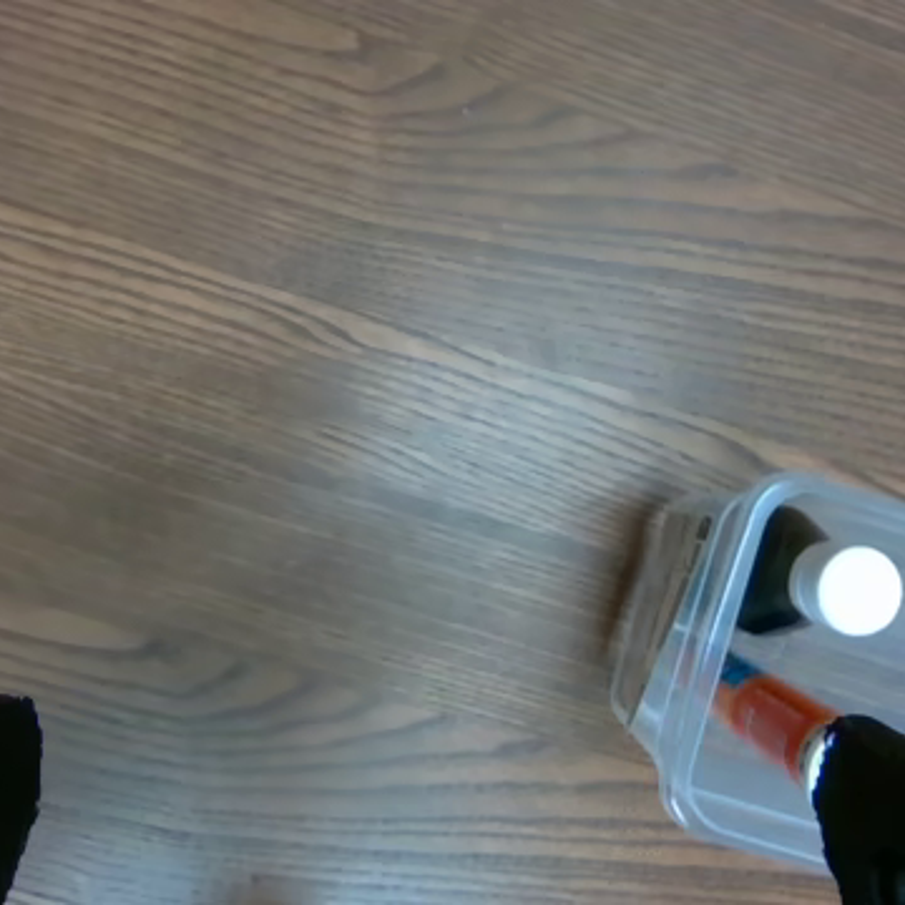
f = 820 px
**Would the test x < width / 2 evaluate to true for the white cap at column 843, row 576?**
no

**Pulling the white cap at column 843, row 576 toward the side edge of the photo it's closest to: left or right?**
right

